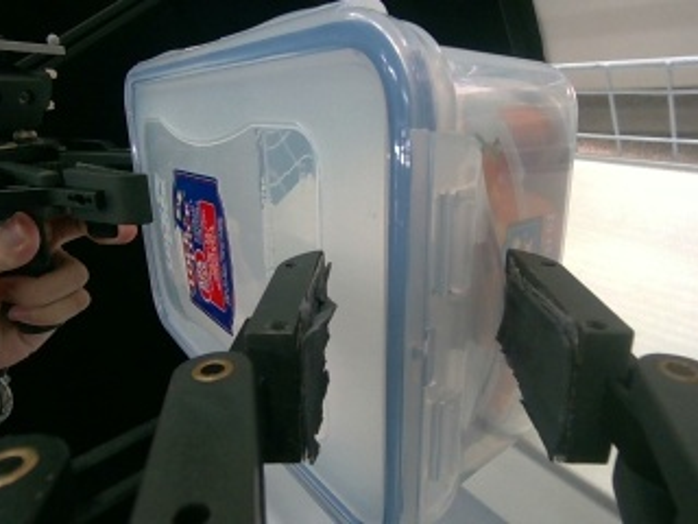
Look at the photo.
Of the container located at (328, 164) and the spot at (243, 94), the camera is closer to the container located at (328, 164).
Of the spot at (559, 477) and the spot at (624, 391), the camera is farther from the spot at (559, 477).
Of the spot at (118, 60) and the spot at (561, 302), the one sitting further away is the spot at (118, 60).
